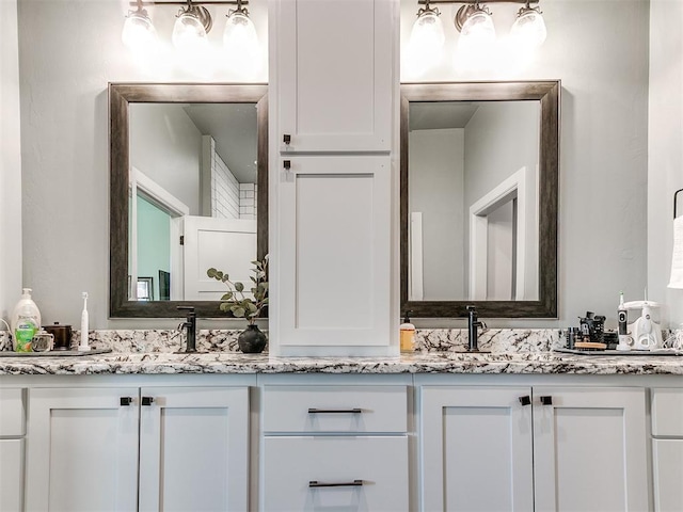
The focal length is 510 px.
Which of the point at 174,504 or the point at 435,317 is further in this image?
the point at 435,317

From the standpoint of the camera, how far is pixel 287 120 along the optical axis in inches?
73.5

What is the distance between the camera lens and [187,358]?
1818 mm

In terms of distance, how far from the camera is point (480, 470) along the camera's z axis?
1670mm

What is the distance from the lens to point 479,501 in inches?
65.6

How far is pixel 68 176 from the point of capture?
88.0 inches

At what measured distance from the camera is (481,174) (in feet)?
7.28

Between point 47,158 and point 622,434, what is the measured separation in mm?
2489

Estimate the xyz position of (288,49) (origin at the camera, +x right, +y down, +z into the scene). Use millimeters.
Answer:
(-193, -755, 1868)

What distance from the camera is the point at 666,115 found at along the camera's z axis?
84.0 inches

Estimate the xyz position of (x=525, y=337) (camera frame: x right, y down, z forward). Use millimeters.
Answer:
(788, 349, 2188)

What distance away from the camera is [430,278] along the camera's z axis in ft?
7.28

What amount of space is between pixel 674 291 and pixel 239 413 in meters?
1.78

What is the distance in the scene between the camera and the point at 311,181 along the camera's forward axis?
187 cm

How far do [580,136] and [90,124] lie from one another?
7.05 ft

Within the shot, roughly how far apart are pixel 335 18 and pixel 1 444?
186 cm

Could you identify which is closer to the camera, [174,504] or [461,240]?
[174,504]

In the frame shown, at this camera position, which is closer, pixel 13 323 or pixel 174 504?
pixel 174 504

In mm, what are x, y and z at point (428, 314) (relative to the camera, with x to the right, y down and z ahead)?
(377, 252, 2215)

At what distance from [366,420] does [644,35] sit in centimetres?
205

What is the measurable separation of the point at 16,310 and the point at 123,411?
30.9 inches
